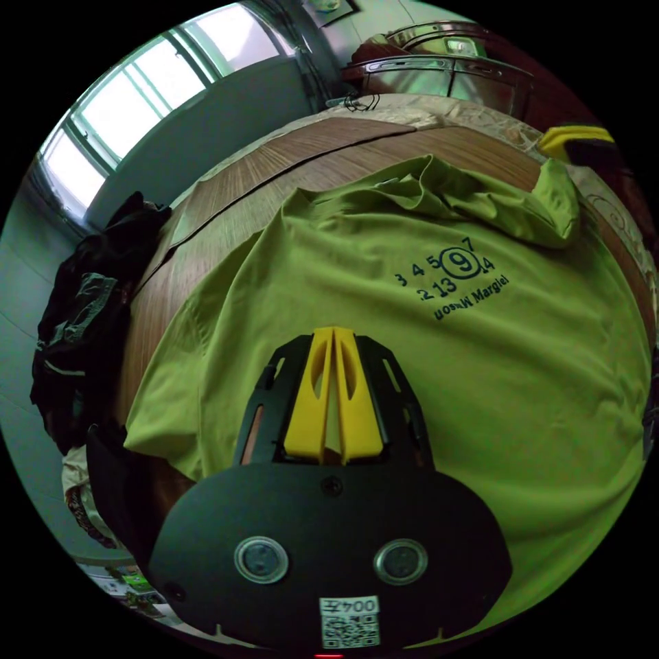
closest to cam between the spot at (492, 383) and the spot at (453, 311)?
the spot at (492, 383)
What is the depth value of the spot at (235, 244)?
350 mm
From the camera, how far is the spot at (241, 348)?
238 mm
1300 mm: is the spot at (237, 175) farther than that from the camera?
no
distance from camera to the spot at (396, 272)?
215 mm
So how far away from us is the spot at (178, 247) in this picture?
466 mm
